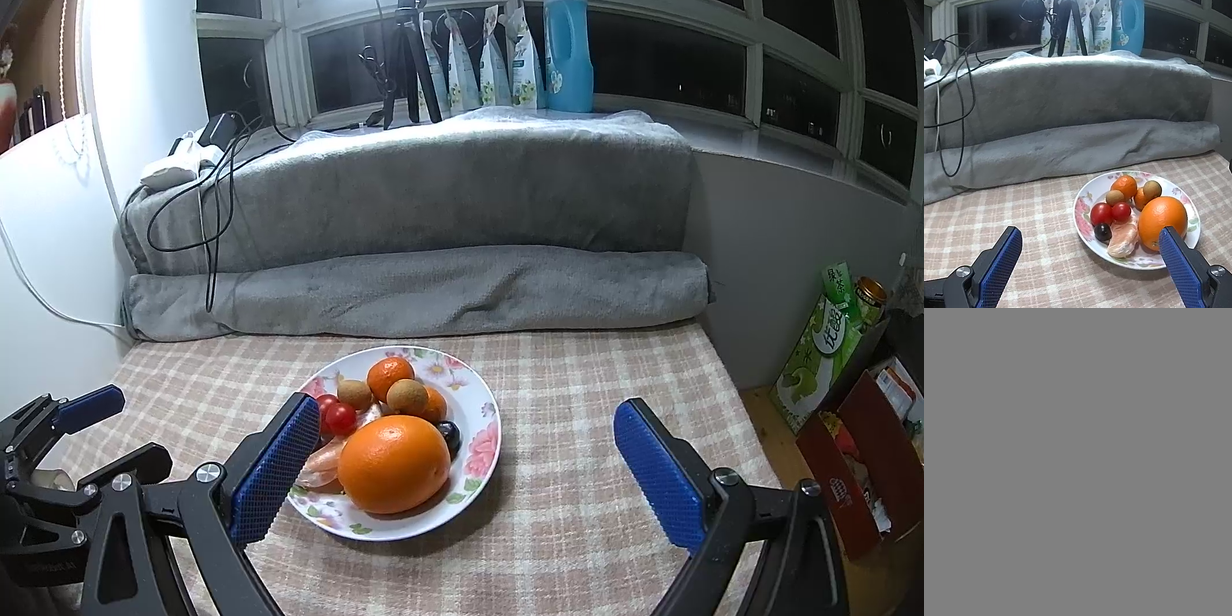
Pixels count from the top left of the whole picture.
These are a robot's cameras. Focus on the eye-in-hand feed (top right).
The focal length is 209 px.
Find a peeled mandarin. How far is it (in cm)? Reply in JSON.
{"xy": [1123, 241], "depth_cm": 22.7}
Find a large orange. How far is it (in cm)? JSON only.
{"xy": [1162, 215], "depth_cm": 22.9}
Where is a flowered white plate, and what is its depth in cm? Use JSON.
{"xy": [1084, 210], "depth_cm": 28.7}
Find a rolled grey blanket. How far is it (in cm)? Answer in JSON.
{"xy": [1040, 155], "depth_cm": 35.5}
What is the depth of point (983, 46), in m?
0.844
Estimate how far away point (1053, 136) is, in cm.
37.0
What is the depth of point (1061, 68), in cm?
32.8
